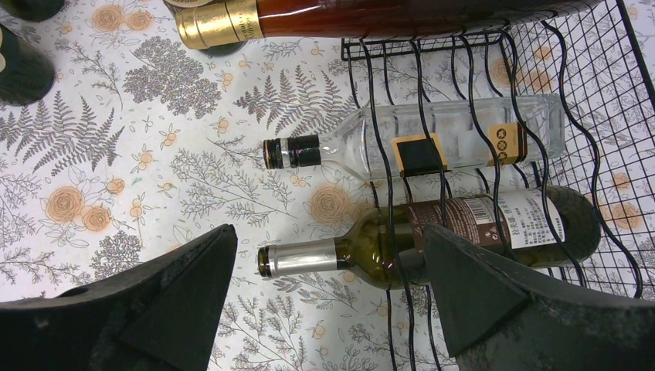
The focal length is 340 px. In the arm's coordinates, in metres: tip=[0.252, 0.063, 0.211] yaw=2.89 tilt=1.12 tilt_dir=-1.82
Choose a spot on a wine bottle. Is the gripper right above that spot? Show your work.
Wine bottle: pixel (347, 147)
Where the gripper would land: (332, 251)
Error right in the picture: about 0.015 m
Error up in the picture: about 0.092 m
Picture right, in the arm's axes = (cos(yaw), sin(yaw)) = (cos(2.89), sin(2.89)) = (-0.969, 0.249)
Picture up, in the arm's axes = (-sin(yaw), cos(yaw)) = (-0.249, -0.969)
Move = error right * picture right + error up * picture up = 0.015 * (-0.969, 0.249) + 0.092 * (-0.249, -0.969) = (-0.037, -0.085) m
Goal = tip + move = (0.252, 0.063) + (-0.037, -0.085) = (0.215, -0.022) m
Distance to move = sqrt((-0.037)^2 + (-0.085)^2) = 0.093 m
Lined up (within 0.02 m)? 0.093 >= 0.02, so no
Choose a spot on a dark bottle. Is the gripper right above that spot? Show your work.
Dark bottle: pixel (25, 66)
Where the gripper would land: (332, 251)
Error right in the picture: about -0.332 m
Error up in the picture: about 0.200 m
Picture right, in the arm's axes = (cos(yaw), sin(yaw)) = (cos(2.89), sin(2.89)) = (-0.969, 0.249)
Picture up, in the arm's axes = (-sin(yaw), cos(yaw)) = (-0.249, -0.969)
Move = error right * picture right + error up * picture up = -0.332 * (-0.969, 0.249) + 0.200 * (-0.249, -0.969) = (0.272, -0.276) m
Goal = tip + move = (0.252, 0.063) + (0.272, -0.276) = (0.524, -0.213) m
Distance to move = sqrt(0.272^2 + (-0.276)^2) = 0.388 m
Lined up (within 0.02 m)? 0.388 >= 0.02, so no
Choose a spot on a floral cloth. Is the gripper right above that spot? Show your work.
Floral cloth: pixel (133, 170)
Where the gripper would land: (332, 251)
Error right in the picture: about -0.223 m
Error up in the picture: about 0.093 m
Picture right, in the arm's axes = (cos(yaw), sin(yaw)) = (cos(2.89), sin(2.89)) = (-0.969, 0.249)
Picture up, in the arm's axes = (-sin(yaw), cos(yaw)) = (-0.249, -0.969)
Move = error right * picture right + error up * picture up = -0.223 * (-0.969, 0.249) + 0.093 * (-0.249, -0.969) = (0.193, -0.146) m
Goal = tip + move = (0.252, 0.063) + (0.193, -0.146) = (0.445, -0.083) m
Distance to move = sqrt(0.193^2 + (-0.146)^2) = 0.242 m
Lined up (within 0.02 m)? 0.242 >= 0.02, so no
